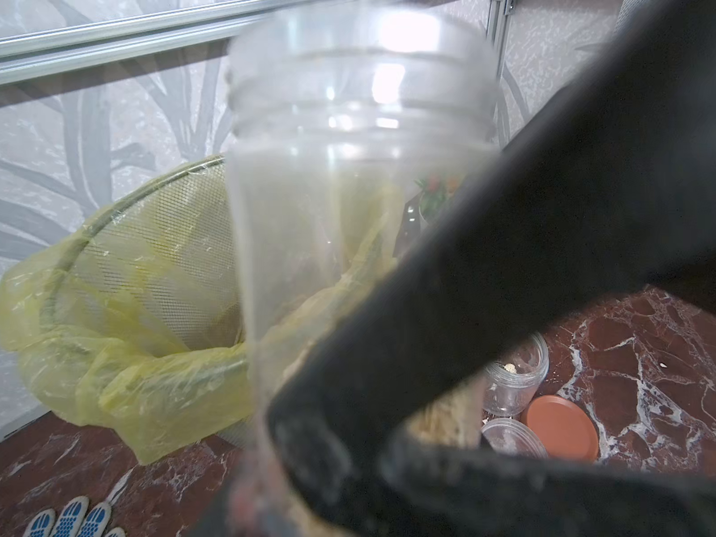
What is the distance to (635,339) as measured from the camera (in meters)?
0.431

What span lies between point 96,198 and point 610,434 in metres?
0.725

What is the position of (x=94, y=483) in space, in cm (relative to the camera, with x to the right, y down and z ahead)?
(-33.6, 25.9, 41.5)

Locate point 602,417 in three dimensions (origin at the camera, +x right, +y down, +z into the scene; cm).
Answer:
(32.0, 18.3, 37.0)

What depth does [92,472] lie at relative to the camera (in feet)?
1.392

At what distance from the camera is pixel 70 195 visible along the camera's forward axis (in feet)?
1.345

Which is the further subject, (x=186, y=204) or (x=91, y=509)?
(x=91, y=509)

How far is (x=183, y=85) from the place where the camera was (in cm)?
41.2

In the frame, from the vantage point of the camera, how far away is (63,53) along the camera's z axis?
0.323 metres

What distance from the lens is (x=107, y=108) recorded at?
1.264 feet

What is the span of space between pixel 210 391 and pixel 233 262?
0.893 ft

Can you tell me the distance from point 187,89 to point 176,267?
0.230 meters

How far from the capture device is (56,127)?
1.219ft

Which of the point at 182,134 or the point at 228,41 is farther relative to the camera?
the point at 182,134

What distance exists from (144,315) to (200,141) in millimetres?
262

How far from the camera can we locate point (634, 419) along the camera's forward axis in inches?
14.26

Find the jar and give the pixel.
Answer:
[360, 186]

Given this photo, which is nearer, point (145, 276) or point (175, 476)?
point (145, 276)
